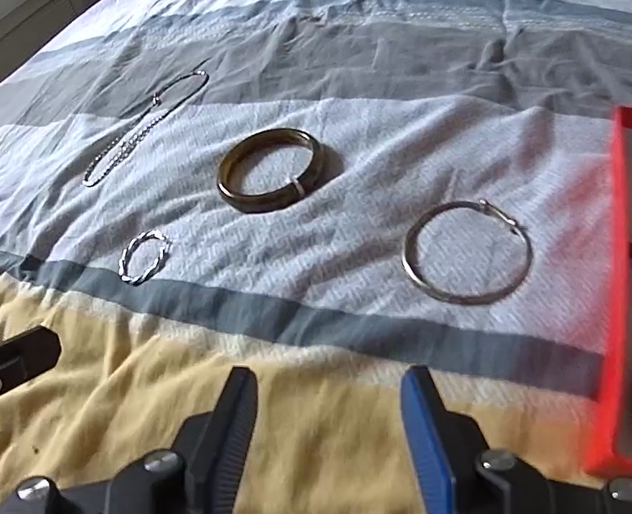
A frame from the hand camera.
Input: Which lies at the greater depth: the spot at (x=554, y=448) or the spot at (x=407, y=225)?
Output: spot at (x=407, y=225)
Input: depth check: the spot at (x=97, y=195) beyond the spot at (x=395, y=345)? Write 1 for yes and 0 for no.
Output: 1
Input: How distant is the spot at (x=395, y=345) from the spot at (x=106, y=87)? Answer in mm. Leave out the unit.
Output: 469
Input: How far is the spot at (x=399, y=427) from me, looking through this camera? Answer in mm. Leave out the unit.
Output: 177
